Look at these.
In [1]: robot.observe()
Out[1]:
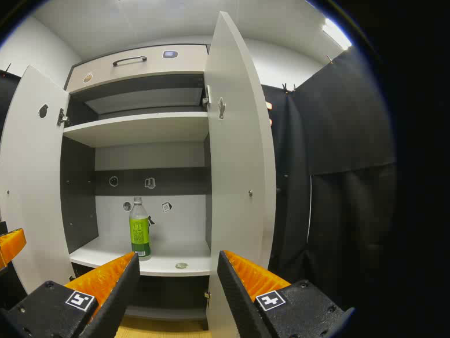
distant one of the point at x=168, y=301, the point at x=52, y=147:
point at x=168, y=301
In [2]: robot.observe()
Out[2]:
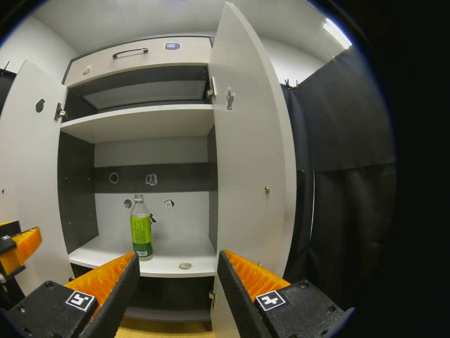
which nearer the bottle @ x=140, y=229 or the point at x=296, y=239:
bottle @ x=140, y=229
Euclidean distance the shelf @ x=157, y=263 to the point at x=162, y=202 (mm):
281
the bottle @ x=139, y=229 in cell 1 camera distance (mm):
426
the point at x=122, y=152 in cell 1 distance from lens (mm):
602
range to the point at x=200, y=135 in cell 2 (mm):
632
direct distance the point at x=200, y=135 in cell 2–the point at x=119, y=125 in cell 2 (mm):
288
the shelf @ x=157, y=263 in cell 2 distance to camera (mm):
372
